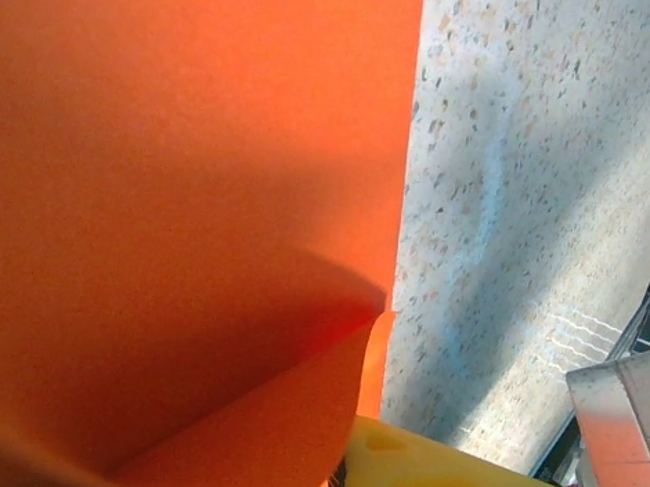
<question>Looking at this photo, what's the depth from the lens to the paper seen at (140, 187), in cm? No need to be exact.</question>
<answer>approx. 6 cm</answer>
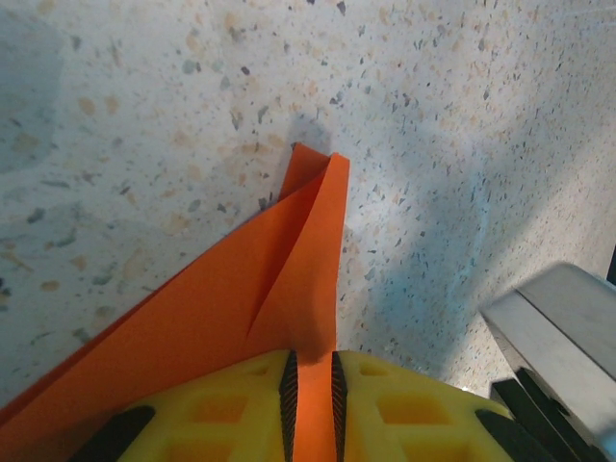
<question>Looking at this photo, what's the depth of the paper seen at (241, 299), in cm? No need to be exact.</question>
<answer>approx. 8 cm</answer>
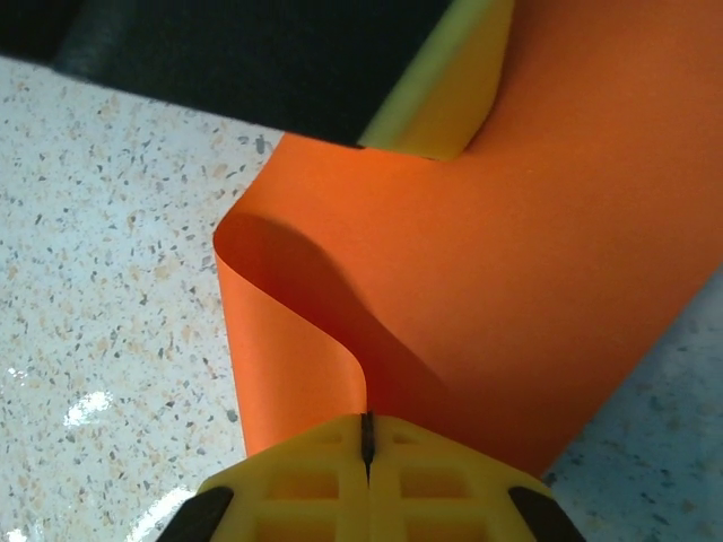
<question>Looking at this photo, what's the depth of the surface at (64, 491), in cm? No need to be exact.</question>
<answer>approx. 15 cm</answer>
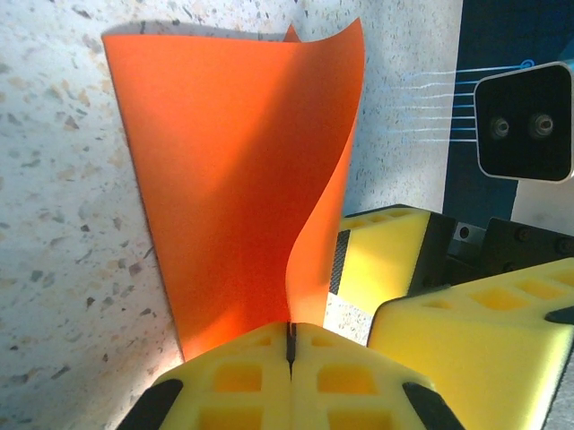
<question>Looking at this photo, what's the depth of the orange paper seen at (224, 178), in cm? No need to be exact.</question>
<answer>approx. 10 cm</answer>
